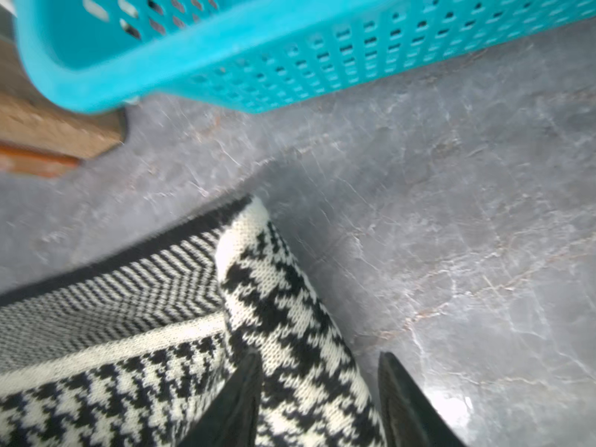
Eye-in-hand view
Looking at the image, is the teal basket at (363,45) situated on the gripper's left or right? Right!
How far above or below the gripper's pointing line does the teal basket sit in the in-hand camera? 4.1 in up.
Distance from the jaw tips to the teal basket along the approach axis? Roughly 2.8 in.
